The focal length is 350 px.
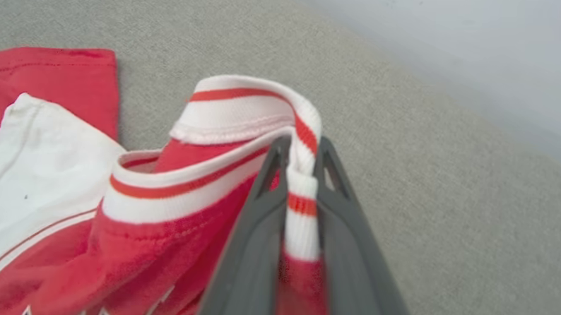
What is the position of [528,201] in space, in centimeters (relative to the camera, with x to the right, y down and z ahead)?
(22.3, 4.0, 29.9)

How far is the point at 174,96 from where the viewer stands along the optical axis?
11.78 inches

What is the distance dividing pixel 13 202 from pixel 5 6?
23.0 cm

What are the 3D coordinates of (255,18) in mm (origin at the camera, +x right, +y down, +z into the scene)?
(-27, -151, 363)

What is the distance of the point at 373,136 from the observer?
30.6cm

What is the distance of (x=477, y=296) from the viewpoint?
0.254 metres

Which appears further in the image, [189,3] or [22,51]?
[189,3]

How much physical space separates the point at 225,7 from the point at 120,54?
0.122 meters

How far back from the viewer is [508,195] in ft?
0.980

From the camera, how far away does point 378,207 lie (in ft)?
0.903

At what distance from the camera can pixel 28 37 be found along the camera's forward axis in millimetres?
314

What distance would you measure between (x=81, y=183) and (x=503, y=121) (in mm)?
564

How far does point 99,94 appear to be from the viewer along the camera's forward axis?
28.1cm

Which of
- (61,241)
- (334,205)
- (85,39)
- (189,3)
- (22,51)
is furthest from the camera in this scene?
(189,3)

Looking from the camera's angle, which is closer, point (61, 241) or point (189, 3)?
point (61, 241)

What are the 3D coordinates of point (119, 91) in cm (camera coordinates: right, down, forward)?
(-13.7, -5.7, 29.6)

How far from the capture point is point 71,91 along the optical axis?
10.76 inches

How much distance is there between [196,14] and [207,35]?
0.111 ft

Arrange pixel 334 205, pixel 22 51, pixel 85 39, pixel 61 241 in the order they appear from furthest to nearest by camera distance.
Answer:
1. pixel 85 39
2. pixel 22 51
3. pixel 61 241
4. pixel 334 205

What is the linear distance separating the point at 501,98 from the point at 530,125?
0.061 metres

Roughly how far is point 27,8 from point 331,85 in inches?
12.09

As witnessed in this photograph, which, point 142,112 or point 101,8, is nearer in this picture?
point 142,112

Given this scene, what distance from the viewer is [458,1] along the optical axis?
0.430 m
